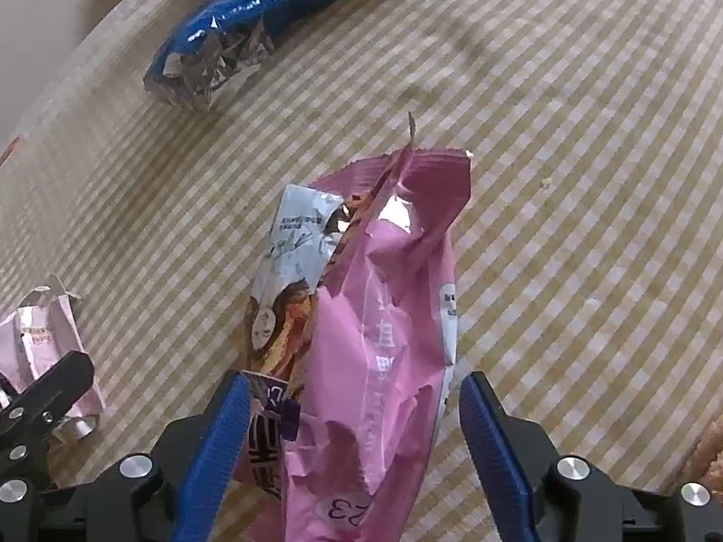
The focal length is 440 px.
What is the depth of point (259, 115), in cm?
21.6
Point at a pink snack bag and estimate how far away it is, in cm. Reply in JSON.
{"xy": [372, 377], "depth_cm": 11.6}
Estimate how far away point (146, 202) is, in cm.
22.7
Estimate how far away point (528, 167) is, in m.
0.16
